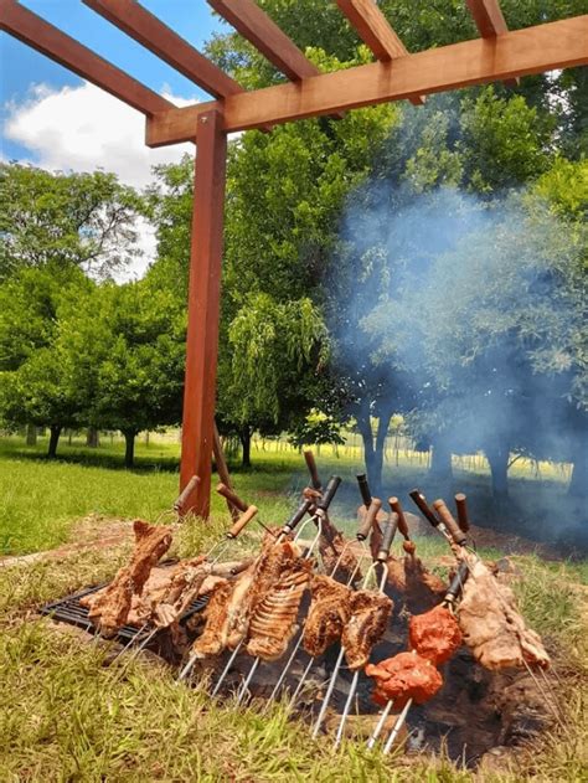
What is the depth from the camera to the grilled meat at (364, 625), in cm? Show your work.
Edges: (378, 590), (349, 669)
Actual size parallel to the image plane ≈ 21.6 cm
Apparent size = sqrt((378 - 349)^2 + (669 - 590)^2) = 84 px
Focal length ≈ 680 px
Depth = focal length * actual size / apparent size = 680 * 21.6 / 84 = 174.9 cm
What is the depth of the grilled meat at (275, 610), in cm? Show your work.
Edges: (297, 547), (260, 660)
Actual size parallel to the image plane ≈ 31.8 cm
Apparent size = sqrt((297 - 260)^2 + (660 - 547)^2) = 119 px
Depth = focal length * actual size / apparent size = 680 * 31.8 / 119 = 181.7 cm
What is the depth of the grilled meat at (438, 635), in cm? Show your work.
Edges: (439, 604), (438, 666)
Actual size parallel to the image plane ≈ 16.2 cm
Apparent size = sqrt((439 - 438)^2 + (666 - 604)^2) = 62 px
Depth = focal length * actual size / apparent size = 680 * 16.2 / 62 = 177.7 cm
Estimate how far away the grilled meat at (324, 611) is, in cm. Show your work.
Edges: (329, 577), (315, 658)
Actual size parallel to the image plane ≈ 21.8 cm
Apparent size = sqrt((329 - 315)^2 + (658 - 577)^2) = 82 px
Depth = focal length * actual size / apparent size = 680 * 21.8 / 82 = 180.8 cm
